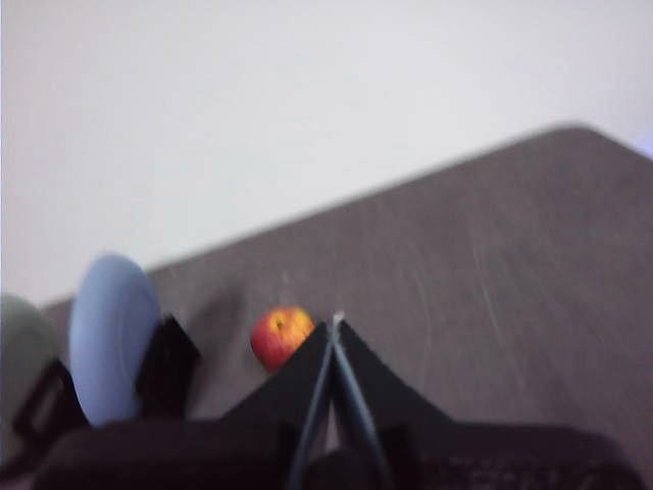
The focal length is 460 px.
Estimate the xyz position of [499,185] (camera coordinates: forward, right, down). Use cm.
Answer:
(70.9, 25.3, -9.0)

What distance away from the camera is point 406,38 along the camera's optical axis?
0.70m

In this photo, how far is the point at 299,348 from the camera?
10.9cm

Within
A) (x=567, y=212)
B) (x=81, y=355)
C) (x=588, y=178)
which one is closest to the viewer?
(x=81, y=355)

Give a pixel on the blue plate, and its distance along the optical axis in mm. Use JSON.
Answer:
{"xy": [113, 331], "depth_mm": 446}

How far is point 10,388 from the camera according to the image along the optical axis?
0.51 meters

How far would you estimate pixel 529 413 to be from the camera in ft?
1.31

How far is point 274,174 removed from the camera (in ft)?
2.64

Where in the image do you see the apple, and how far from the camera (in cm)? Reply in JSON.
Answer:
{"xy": [281, 335], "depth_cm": 49.1}

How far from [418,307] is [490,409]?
0.523 feet

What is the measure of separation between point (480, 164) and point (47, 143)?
2.347ft

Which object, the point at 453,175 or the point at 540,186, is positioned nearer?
the point at 540,186

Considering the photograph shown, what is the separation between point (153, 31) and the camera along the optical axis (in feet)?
2.20

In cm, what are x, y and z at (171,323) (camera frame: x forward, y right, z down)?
(56.9, -20.1, 9.8)

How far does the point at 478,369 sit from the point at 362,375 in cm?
39.3

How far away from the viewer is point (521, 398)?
1.353ft

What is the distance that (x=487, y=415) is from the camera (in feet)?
1.34

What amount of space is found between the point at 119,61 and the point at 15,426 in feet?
1.67

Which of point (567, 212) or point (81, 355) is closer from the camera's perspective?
point (81, 355)
